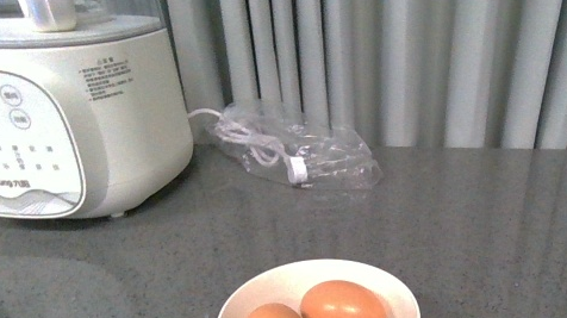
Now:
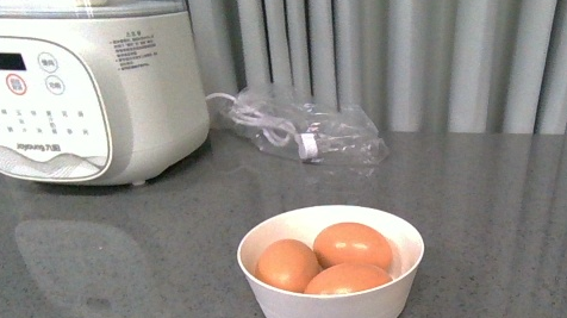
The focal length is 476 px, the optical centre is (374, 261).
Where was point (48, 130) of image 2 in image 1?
[15, 165]
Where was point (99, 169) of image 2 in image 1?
[73, 206]
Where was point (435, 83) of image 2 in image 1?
[431, 96]
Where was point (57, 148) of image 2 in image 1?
[26, 184]
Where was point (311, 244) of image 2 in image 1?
[298, 307]
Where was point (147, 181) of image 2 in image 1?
[126, 212]
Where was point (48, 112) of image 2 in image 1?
[14, 147]
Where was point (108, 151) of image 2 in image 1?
[82, 187]
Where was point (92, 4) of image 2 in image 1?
[58, 29]
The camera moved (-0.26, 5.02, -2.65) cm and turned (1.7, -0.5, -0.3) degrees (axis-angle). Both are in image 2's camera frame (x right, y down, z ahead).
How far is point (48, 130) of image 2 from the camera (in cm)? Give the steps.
In image 1: (15, 165)
Lens distortion: small
Without the rotation = (15, 165) rotated by (-1.7, 0.5, 0.3) degrees = (24, 178)
Parallax in y = 178 - 130 = 48 px
Pixels from centre = 178 - 261 = -83 px
Depth = (focal length × move down - pixels from centre × move ahead) / parallax = (476 × 5.02 - (-83) × (-2.65)) / 48 = (2389.52 - 219.95) / 48 = 2169.57 / 48 = 45.2 cm
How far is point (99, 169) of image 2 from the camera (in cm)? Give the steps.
In image 1: (73, 206)
Lens distortion: small
Without the rotation = (73, 206) rotated by (-1.7, 0.5, 0.3) degrees = (80, 219)
Parallax in y = 219 - 169 = 50 px
Pixels from centre = 219 - 261 = -42 px
Depth = (focal length × move down - pixels from centre × move ahead) / parallax = (476 × 5.02 - (-42) × (-2.65)) / 50 = (2389.52 - 111.3) / 50 = 2278.22 / 50 = 45.6 cm
